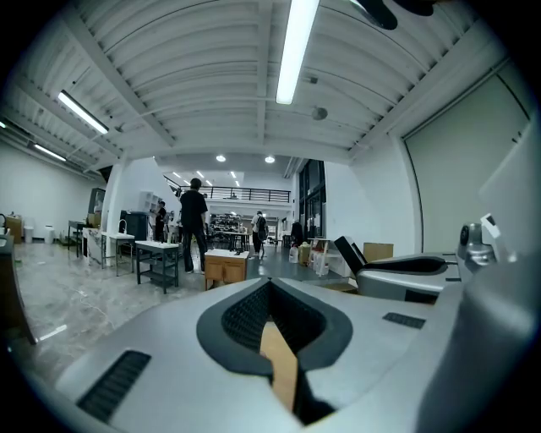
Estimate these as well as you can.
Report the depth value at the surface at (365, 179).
2.03 m
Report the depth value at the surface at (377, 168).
1.73 m
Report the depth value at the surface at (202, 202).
2.13 m
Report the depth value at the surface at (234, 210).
6.85 m
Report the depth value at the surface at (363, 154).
2.03 m
